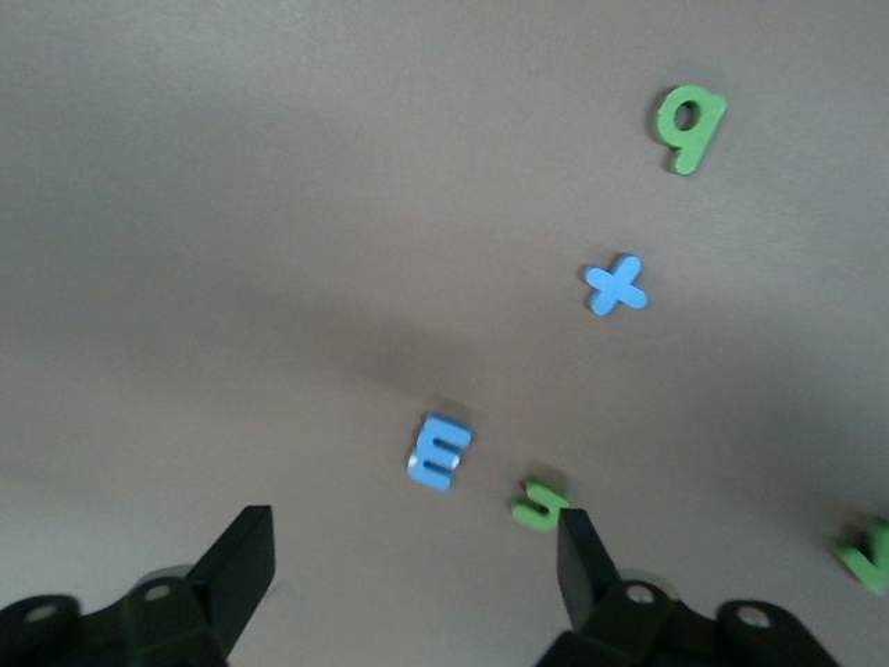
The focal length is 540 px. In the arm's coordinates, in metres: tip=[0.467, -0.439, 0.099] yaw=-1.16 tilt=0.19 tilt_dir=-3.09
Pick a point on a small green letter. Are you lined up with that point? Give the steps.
Small green letter: pixel (704, 104)
Spot straight below the gripper: (442, 405)
Offset right in the image ≈ 0.111 m
Offset up in the image ≈ 0.136 m
Image right, in the arm's axes = (cos(yaw), sin(yaw)) = (cos(-1.16), sin(-1.16)) = (0.399, -0.917)
Image up, in the arm's axes = (-sin(yaw), cos(yaw)) = (0.917, 0.399)
Move = offset right × image right + offset up × image up = 0.111 × (0.399, -0.917) + 0.136 × (0.917, 0.399) = (0.169, -0.048) m
New position = tip + move = (0.467, -0.439) + (0.169, -0.048) = (0.636, -0.487) m
Length of the move = √(0.169² + (-0.048)²) = 0.176 m
Lined up (within 0.02 m)? 0.176 ≥ 0.02, so no
